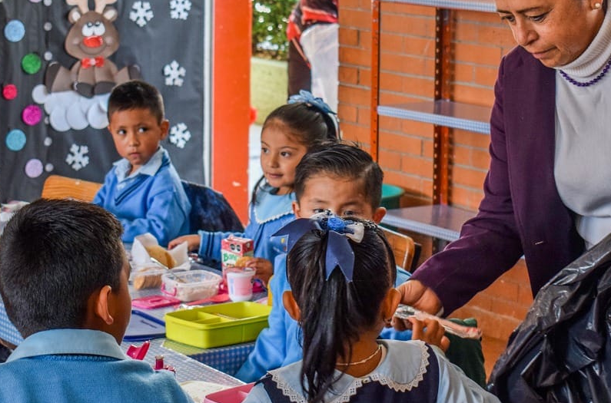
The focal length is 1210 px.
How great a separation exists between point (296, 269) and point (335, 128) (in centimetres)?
178

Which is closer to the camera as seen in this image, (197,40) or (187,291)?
(187,291)

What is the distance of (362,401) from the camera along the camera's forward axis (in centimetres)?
197

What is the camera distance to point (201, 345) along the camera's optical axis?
2792mm

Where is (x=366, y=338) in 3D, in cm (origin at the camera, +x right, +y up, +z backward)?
(10, -23, -201)

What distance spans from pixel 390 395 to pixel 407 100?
3558mm

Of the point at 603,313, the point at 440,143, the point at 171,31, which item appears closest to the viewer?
the point at 603,313

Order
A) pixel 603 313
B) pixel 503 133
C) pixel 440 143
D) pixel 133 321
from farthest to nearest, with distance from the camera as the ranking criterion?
pixel 440 143 → pixel 133 321 → pixel 503 133 → pixel 603 313

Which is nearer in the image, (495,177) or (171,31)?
(495,177)

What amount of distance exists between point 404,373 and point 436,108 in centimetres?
316

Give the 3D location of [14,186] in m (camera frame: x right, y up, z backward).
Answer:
(-1.45, 0.08, -6.12)

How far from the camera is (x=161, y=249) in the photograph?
3.56m

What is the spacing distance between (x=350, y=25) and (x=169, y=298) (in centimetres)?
282

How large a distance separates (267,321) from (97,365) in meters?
1.11

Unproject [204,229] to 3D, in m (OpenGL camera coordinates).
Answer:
(-0.35, -0.10, -4.21)

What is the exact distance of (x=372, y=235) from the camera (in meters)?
2.07

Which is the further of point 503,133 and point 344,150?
point 344,150

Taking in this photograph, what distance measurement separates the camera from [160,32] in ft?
21.2

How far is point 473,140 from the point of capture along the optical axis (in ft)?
17.1

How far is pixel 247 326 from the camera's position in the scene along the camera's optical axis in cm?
285

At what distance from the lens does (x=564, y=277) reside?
80.5 inches

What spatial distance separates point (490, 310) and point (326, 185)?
8.16ft

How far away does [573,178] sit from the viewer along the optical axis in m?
2.35
